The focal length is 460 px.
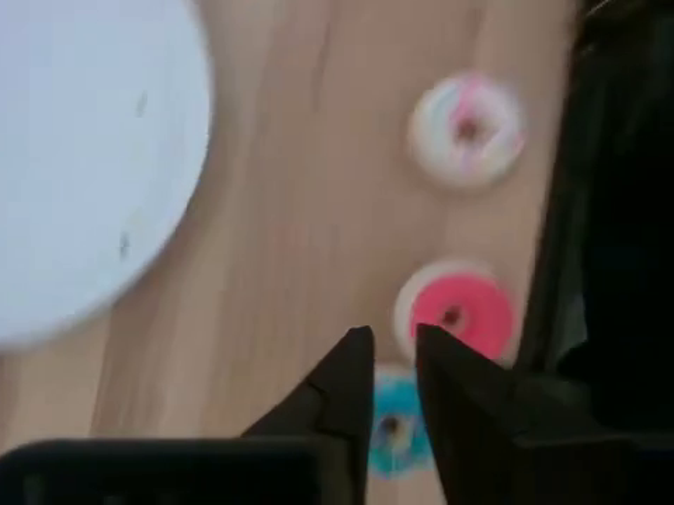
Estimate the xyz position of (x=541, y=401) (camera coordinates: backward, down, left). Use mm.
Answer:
(-65, 22, -30)

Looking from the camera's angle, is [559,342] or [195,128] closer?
[195,128]

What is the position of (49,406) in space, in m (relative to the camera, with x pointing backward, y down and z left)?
(-0.196, 0.066, 0.123)

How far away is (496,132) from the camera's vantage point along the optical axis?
0.635 feet

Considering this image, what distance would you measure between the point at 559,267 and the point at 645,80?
0.10 meters

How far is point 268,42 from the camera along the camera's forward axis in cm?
20.4

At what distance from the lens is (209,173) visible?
0.664 feet

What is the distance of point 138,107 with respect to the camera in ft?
0.63

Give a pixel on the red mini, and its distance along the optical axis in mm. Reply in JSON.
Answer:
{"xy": [457, 312], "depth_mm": 192}

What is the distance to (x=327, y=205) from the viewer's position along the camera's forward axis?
0.20 meters

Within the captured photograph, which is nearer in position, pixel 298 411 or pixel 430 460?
pixel 298 411

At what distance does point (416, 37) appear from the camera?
0.21 m

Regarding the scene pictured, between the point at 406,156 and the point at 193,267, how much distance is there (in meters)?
0.11

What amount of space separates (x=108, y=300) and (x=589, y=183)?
22.5cm

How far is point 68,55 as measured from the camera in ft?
0.64

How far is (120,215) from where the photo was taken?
0.609 ft
